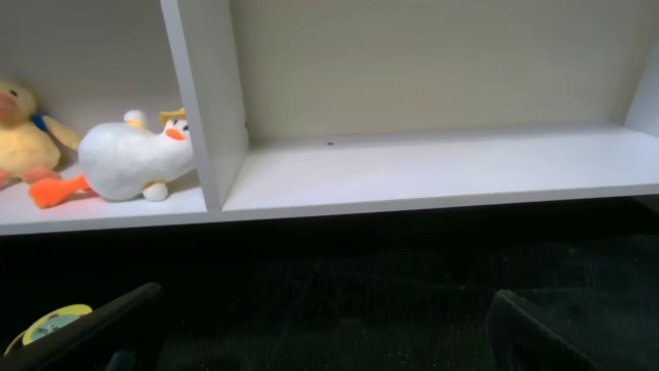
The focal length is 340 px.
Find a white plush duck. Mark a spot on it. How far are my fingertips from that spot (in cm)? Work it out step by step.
Where the fingertips would meet: at (328, 292), depth ~ 9.9 cm
White plush duck: at (134, 159), depth ~ 31.5 cm
Ahead = object depth - fingertip depth = 31.5 - 9.9 = 21.6 cm
Right of the fingertips ~ -18.2 cm
Down from the fingertips ~ -5.8 cm
Distance = sqrt(ahead**2 + right**2 + down**2) = sqrt(21.6**2 + (-18.2)**2 + (-5.8)**2) = 28.8 cm
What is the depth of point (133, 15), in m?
0.383
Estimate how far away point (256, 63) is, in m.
0.432
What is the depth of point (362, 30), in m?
0.421
